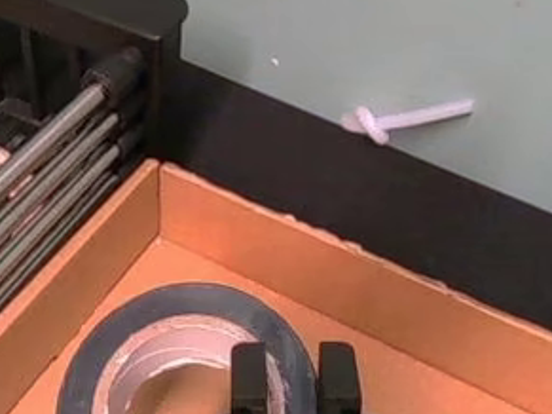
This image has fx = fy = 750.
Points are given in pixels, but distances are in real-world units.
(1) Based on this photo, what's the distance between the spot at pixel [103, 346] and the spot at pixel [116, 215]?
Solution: 83 millimeters
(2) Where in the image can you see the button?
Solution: no button in this image
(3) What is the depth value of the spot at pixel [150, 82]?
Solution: 267 millimeters
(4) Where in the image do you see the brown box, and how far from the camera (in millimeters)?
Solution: [452, 318], 255 millimeters
